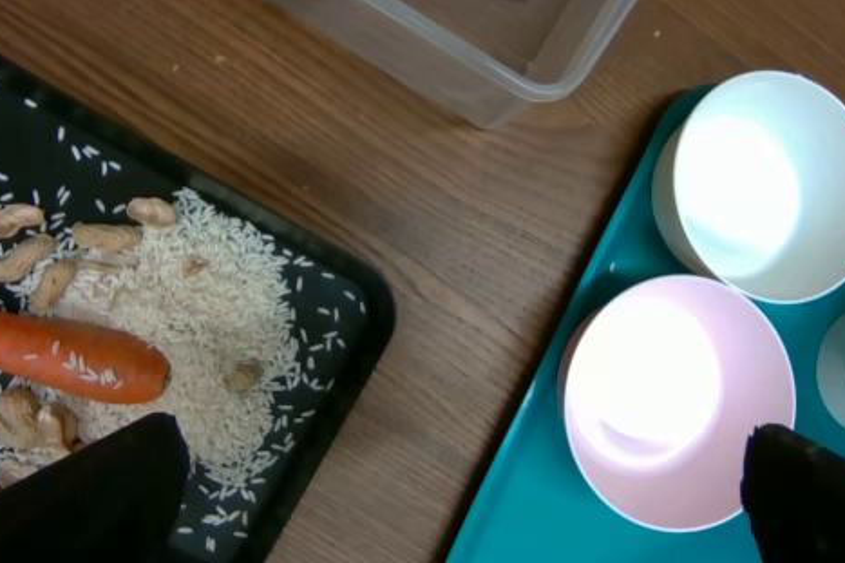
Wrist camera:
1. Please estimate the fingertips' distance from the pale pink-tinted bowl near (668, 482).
Right now, the pale pink-tinted bowl near (668, 482) is 256 mm from the gripper tips.
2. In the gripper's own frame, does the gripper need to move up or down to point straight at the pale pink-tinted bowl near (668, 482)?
In the gripper's own frame, the vertical direction toward the pale pink-tinted bowl near (668, 482) is down.
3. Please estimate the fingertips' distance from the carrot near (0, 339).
Right now, the carrot near (0, 339) is 254 mm from the gripper tips.
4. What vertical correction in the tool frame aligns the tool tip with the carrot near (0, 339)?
The up/down offset of the carrot near (0, 339) from the tool axis, in the gripper's frame, is 77 mm down.
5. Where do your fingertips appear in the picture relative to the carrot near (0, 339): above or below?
In the picture, the fingertips are below the carrot near (0, 339).
